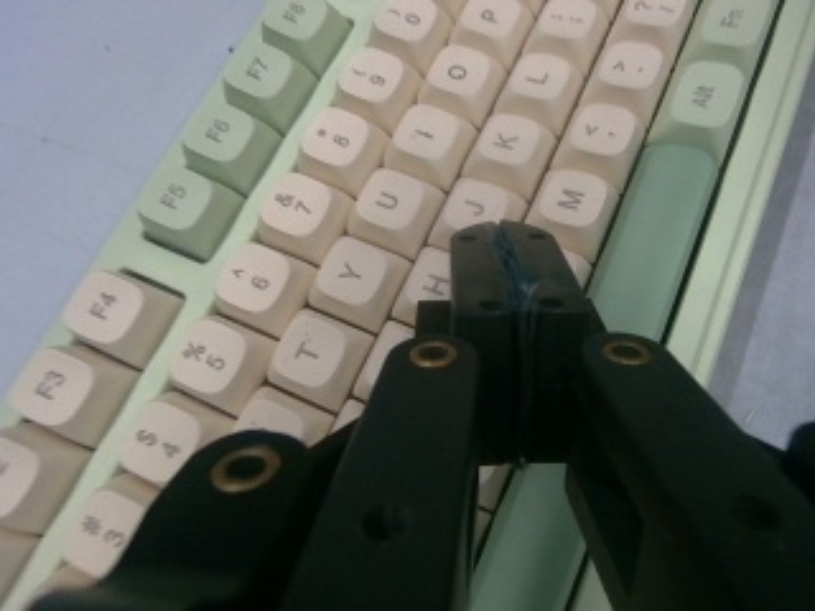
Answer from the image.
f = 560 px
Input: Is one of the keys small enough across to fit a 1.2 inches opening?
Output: Yes
